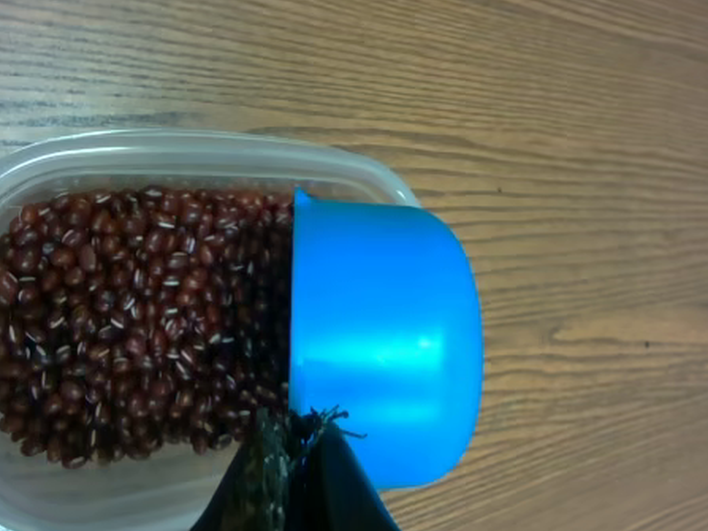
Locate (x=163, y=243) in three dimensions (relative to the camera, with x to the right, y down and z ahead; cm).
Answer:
(-6.3, -0.7, 16.6)

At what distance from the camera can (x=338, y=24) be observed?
25.0 cm

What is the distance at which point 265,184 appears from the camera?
178mm

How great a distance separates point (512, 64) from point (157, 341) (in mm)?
266

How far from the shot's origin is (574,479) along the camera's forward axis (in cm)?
36.9

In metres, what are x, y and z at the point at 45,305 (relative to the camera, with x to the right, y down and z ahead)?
(-0.095, 0.012, 0.150)

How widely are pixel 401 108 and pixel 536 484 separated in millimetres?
255

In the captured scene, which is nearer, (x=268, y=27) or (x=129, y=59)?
(x=129, y=59)

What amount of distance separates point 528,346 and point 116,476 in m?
0.256

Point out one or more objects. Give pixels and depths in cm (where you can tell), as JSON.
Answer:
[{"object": "scoop", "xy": [385, 339]}, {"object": "beans", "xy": [125, 324], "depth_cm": 15.9}]

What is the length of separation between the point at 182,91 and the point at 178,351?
11.2 centimetres

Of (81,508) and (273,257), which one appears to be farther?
(273,257)

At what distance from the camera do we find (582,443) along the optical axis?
37.2 centimetres

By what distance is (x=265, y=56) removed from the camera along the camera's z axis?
23.1 cm

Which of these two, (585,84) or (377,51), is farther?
(585,84)

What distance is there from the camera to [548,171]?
34.0 cm

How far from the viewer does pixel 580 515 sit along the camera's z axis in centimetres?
37.5

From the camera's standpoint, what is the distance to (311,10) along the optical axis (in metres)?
0.242
